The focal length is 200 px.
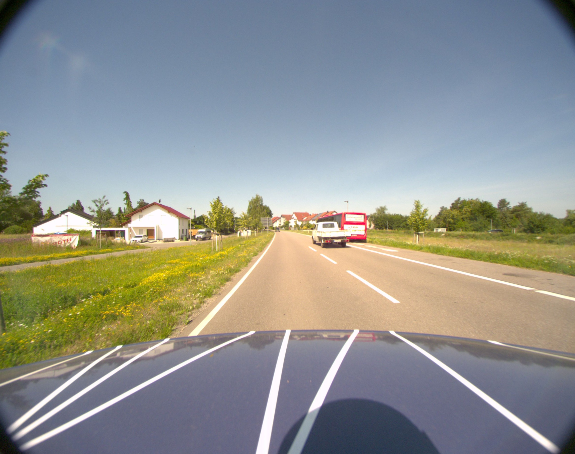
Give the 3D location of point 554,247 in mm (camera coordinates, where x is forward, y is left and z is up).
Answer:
(30900, -40720, -2852)

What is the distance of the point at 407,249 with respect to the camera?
14.5 metres

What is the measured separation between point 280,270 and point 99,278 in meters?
8.16

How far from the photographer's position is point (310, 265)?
8.67m

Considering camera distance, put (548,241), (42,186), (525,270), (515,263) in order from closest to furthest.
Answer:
(42,186), (525,270), (515,263), (548,241)

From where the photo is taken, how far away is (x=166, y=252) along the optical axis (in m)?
19.1

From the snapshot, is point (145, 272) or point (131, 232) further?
point (131, 232)

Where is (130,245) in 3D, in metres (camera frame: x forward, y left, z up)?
(24.22, 18.96, -1.93)

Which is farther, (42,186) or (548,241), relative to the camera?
(548,241)

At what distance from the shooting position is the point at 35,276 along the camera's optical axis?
8.95 m

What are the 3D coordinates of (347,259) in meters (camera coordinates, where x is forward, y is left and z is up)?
(10.10, -2.93, -1.54)

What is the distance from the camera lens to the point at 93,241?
2432 centimetres

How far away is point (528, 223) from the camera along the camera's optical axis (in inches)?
2214

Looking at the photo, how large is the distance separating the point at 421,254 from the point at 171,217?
48181 mm

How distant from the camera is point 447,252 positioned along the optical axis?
38.6 ft

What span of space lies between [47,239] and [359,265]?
30.3 meters

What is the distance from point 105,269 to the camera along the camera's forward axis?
35.2 ft

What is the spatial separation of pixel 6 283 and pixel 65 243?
18.3m

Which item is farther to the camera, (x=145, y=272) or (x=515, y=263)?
(x=145, y=272)

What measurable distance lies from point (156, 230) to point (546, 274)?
51701 millimetres

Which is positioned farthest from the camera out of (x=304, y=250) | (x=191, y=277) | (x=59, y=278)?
(x=304, y=250)

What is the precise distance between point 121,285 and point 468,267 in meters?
13.4

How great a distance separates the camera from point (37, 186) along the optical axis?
150 inches
